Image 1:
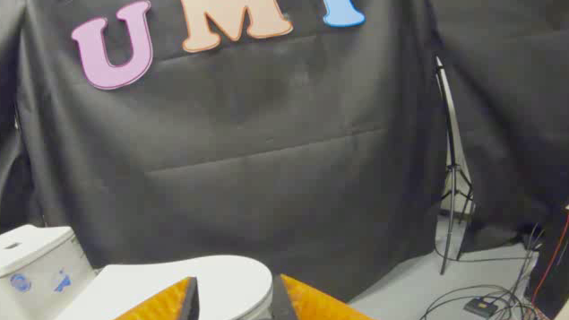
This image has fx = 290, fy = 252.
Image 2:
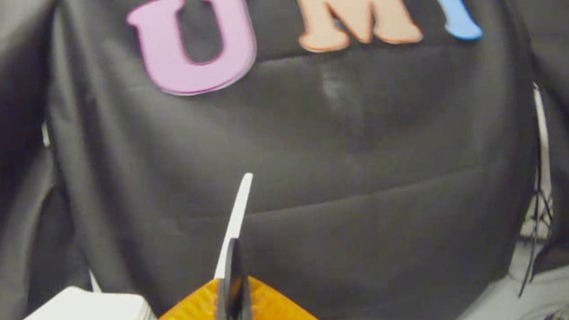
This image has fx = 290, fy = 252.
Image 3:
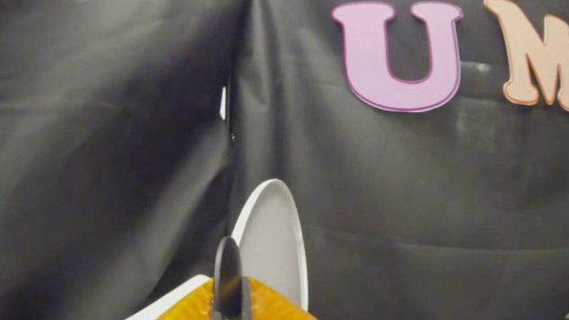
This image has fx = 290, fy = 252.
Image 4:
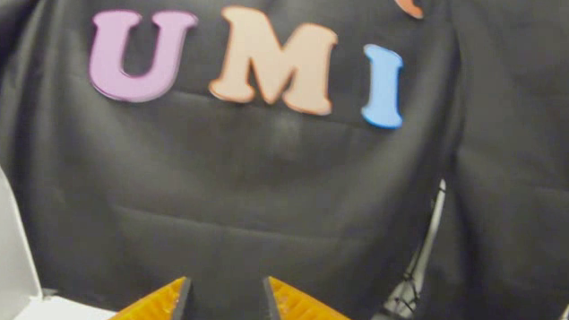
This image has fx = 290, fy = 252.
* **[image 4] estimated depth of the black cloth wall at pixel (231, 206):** 27.0 in
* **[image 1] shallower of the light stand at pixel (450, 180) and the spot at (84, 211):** the spot at (84, 211)
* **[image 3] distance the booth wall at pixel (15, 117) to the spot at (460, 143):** 27.0 in
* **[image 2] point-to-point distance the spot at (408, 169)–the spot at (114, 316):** 25.6 in
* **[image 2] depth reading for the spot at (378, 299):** 24.4 in
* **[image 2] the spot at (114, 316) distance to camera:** 13.5 in
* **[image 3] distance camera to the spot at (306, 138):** 22.9 in
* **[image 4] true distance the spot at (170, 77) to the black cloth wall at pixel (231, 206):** 15.3 in
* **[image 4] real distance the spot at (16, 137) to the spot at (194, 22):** 23.3 in
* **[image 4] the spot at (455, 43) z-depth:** 34.9 in
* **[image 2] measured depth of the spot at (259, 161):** 22.0 in
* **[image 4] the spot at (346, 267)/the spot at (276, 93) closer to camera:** the spot at (276, 93)
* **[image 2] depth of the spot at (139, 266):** 21.4 in
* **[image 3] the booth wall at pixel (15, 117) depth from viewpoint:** 7.1 in
